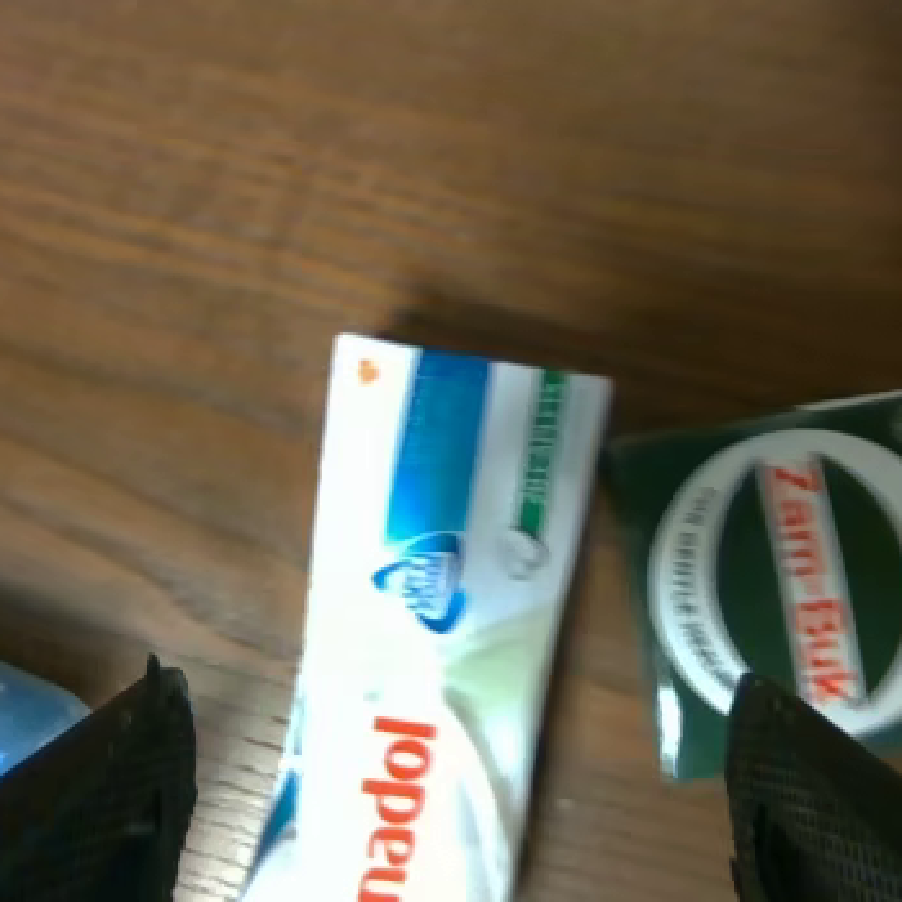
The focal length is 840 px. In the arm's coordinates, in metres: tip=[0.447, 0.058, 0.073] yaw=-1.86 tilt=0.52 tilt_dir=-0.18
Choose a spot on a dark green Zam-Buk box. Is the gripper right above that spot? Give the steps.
Dark green Zam-Buk box: at (795, 514)
Spot straight below the gripper: (479, 657)
Gap right in the image ≈ 0.057 m
Gap up in the image ≈ 0.025 m
Image right, in the arm's axes = (cos(yaw), sin(yaw)) = (cos(-1.86), sin(-1.86)) = (-0.285, -0.958)
Image up, in the arm's axes = (-sin(yaw), cos(yaw)) = (0.958, -0.285)
Move = gap right × image right + gap up × image up = 0.057 × (-0.285, -0.958) + 0.025 × (0.958, -0.285) = (0.008, -0.062) m
Goal = tip + move = (0.447, 0.058) + (0.008, -0.062) = (0.455, -0.004) m
Distance to move = √(0.008² + (-0.062)²) = 0.063 m
Lined up (within 0.02 m)? 0.063 ≥ 0.02, so no
